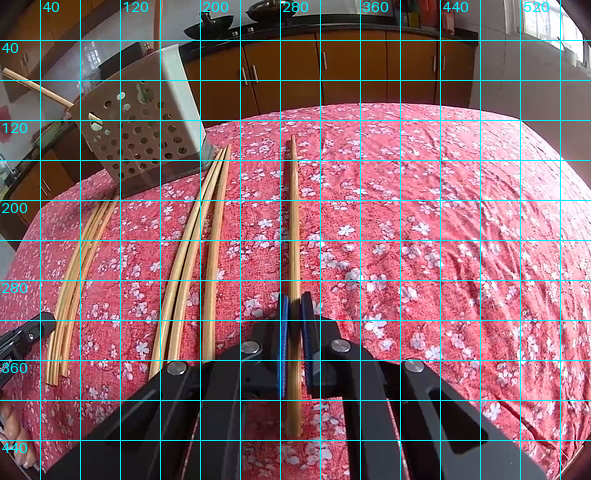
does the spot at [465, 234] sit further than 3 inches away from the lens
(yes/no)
yes
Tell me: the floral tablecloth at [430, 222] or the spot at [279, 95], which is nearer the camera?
the floral tablecloth at [430, 222]
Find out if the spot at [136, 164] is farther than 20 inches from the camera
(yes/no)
no
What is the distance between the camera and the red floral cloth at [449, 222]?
5.9 inches
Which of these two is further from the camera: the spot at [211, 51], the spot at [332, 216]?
the spot at [211, 51]
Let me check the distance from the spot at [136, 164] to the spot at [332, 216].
8.7 inches
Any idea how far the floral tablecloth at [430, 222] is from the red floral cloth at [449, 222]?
0.7 inches
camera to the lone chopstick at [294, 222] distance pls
6.5 inches
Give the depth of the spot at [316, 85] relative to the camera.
44.2 inches
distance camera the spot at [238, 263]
6.1 inches
